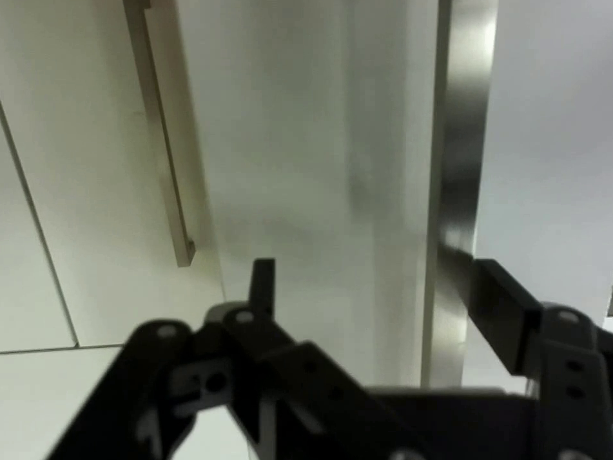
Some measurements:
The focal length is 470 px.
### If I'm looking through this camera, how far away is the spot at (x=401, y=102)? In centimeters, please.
19.5 cm.

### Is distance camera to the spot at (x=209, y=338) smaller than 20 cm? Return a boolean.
True

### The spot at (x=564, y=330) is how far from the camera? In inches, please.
4.7 in.

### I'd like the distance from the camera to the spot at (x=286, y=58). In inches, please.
7.3 in.

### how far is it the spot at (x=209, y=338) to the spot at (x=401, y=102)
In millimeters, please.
127 mm.

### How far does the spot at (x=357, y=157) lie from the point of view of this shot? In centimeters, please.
20.2 cm.

